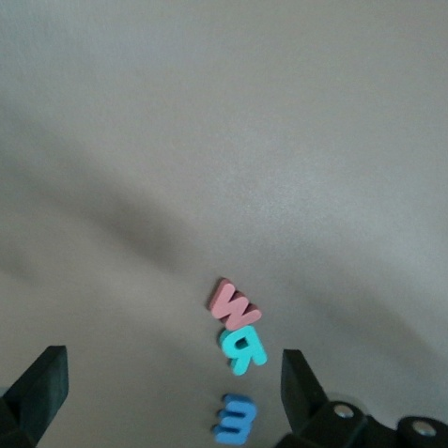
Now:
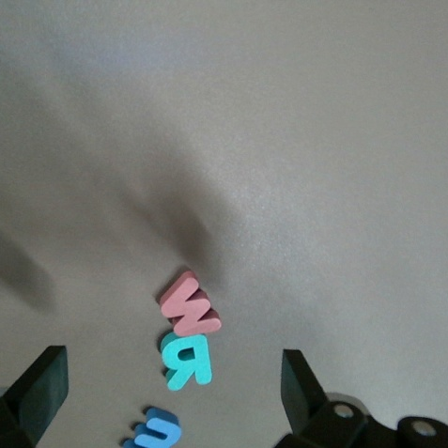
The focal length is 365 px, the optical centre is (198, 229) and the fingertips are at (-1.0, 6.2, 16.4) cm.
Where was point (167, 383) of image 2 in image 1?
[233, 371]
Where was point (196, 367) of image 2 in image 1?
[252, 352]
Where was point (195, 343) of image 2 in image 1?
[246, 333]
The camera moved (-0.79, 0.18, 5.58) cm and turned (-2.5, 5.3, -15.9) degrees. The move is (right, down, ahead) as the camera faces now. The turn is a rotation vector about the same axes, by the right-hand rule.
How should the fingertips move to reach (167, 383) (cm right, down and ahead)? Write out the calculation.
In image 1: (233, 371)
Lens distortion: small
Corrected for the turn = (233, 371) rotated by (2.5, -5.3, 15.9) degrees = (162, 353)
Shift in y = 353 − 383 = -30 px
Pixels from centre = 353 − 229 = 124 px
Depth = (focal length × move down − pixels from centre × move ahead) ÷ shift = (365 × 0.18 − 124 × 5.58) ÷ (-30) = (65.7 − 691.92) ÷ (-30) = -626.22 ÷ (-30) = 20.9 cm
Right of the camera = (x − centre x) × depth ÷ focal length = (167 − 198) × 20.9 ÷ 365 = -1.8 cm
Down from the camera = (y − centre y) × depth ÷ focal length = (383 − 229) × 20.9 ÷ 365 = 8.8 cm
From the fingertips = (right, down, depth) − fingertips = (-1.8, 8.8, 20.9) − (-1.0, 6.2, 16.4) = (-0.8, 2.6, 4.5) cm
Would the fingertips close on that exact spot? no
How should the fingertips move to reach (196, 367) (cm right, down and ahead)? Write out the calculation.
In image 1: (252, 352)
Lens distortion: small
Corrected for the turn = (252, 352) rotated by (2.5, -5.3, 15.9) degrees = (185, 339)
Shift in y = 339 − 367 = -28 px
Pixels from centre = 339 − 229 = 110 px
Depth = (focal length × move down − pixels from centre × move ahead) ÷ shift = (365 × 0.18 − 110 × 5.58) ÷ (-28) = (65.7 − 613.8) ÷ (-28) = -548.1 ÷ (-28) = 19.6 cm
Right of the camera = (x − centre x) × depth ÷ focal length = (196 − 198) × 19.6 ÷ 365 = -0.1 cm
Down from the camera = (y − centre y) × depth ÷ focal length = (367 − 229) × 19.6 ÷ 365 = 7.4 cm
From the fingertips = (right, down, depth) − fingertips = (-0.1, 7.4, 19.6) − (-1.0, 6.2, 16.4) = (0.9, 1.2, 3.2) cm
Would the fingertips close on that exact spot? no
